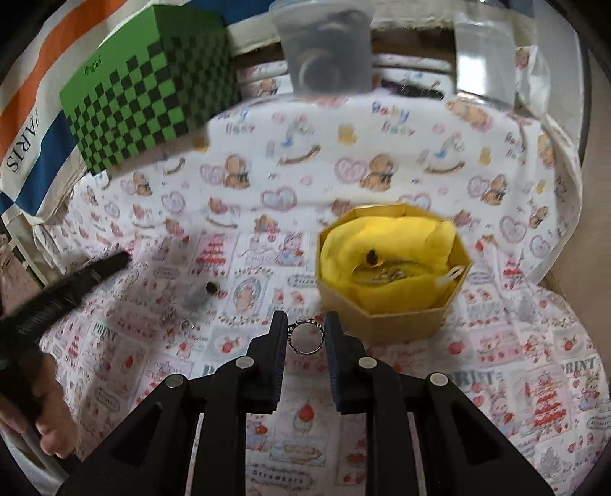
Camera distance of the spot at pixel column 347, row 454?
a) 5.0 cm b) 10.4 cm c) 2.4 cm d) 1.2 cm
b)
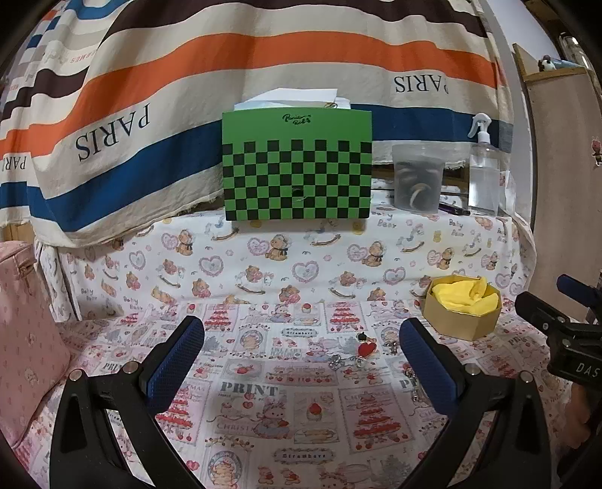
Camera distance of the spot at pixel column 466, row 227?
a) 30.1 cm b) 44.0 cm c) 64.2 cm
a)
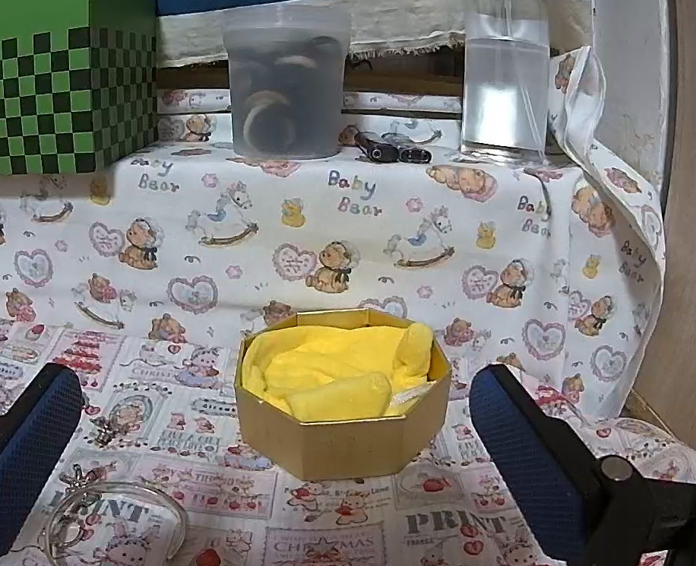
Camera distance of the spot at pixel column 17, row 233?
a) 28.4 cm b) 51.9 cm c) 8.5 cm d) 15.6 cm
a)
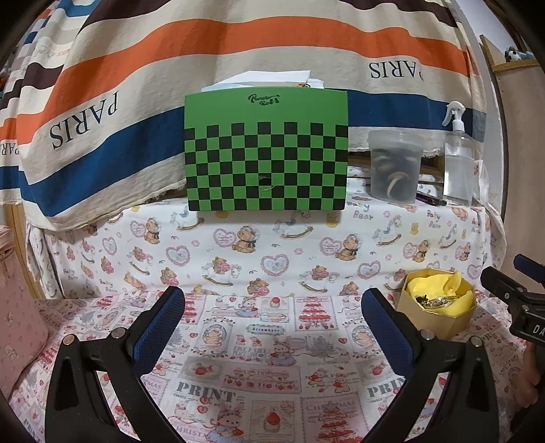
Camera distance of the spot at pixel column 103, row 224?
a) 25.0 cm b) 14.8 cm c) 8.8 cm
a)
